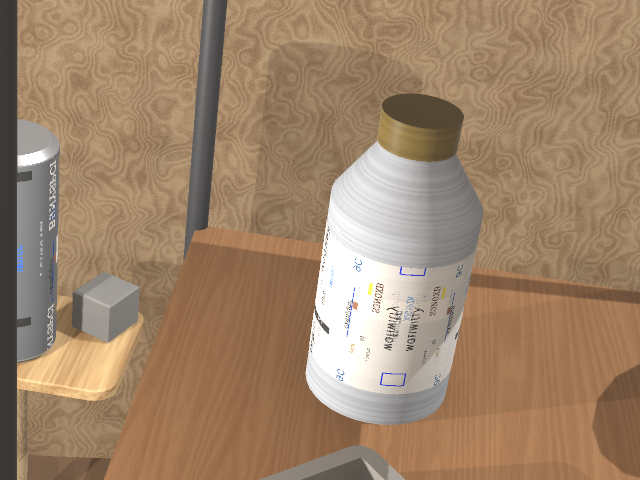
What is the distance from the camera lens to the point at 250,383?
513mm

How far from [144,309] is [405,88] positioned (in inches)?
13.04

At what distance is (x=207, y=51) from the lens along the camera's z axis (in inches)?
22.30

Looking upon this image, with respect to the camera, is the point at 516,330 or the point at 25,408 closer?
the point at 516,330

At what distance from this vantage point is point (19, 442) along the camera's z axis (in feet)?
2.62

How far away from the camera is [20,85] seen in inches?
43.50

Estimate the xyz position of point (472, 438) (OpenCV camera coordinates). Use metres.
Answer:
(0.059, 0.077, 0.499)

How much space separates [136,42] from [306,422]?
0.66 meters

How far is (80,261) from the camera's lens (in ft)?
3.94

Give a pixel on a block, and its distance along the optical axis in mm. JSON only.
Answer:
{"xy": [105, 306], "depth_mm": 752}

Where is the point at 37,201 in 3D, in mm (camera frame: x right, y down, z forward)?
(-151, -21, 686)

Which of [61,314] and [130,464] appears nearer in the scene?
[130,464]

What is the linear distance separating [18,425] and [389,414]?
0.37m

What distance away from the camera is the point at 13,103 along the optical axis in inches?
9.74

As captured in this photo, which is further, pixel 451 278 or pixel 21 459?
pixel 21 459

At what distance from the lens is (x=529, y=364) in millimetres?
548

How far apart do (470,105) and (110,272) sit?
37.0 centimetres

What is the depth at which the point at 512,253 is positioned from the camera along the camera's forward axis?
4.049ft
